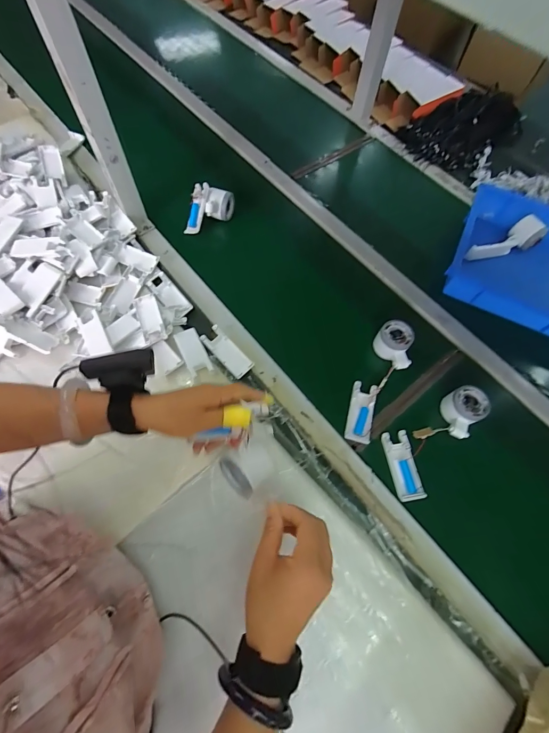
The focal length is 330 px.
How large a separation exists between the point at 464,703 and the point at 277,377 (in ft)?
1.611

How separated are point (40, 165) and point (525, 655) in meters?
1.191

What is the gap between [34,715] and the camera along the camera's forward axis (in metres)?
0.213

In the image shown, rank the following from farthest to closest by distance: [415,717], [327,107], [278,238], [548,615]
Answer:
1. [327,107]
2. [278,238]
3. [548,615]
4. [415,717]

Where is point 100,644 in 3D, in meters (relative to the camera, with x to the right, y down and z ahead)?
(-0.139, 0.222, 0.272)

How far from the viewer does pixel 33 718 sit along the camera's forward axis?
213 millimetres

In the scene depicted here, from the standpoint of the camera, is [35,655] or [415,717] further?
[415,717]

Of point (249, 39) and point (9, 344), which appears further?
point (249, 39)

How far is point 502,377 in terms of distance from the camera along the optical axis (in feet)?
2.017

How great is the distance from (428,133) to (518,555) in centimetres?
98.5

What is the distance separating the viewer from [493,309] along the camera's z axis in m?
0.675

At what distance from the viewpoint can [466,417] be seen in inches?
21.29

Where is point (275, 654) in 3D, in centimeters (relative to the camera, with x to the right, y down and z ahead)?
(0.1, 24.0, 28.3)

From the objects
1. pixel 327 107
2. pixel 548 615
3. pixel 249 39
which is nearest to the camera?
pixel 548 615

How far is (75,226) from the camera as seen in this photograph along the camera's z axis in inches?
24.74

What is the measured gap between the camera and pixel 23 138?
77.8 centimetres

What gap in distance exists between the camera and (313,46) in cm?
99.1

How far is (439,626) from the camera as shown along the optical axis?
1.478 feet

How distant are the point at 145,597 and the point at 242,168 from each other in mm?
873

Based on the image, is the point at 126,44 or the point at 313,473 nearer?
the point at 313,473

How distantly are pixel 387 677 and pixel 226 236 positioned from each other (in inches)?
31.93

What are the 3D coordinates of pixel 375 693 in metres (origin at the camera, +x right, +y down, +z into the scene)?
(0.129, 0.415, 0.432)

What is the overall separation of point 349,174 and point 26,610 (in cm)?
100.4
